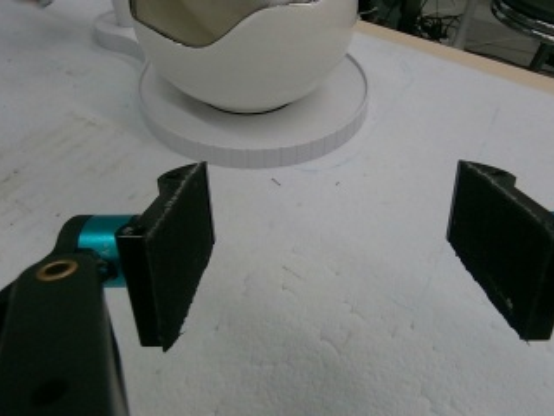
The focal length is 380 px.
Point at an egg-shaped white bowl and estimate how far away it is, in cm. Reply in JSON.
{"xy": [257, 70], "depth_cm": 19.6}
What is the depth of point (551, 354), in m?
0.17
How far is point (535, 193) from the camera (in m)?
0.23
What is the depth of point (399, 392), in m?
0.15
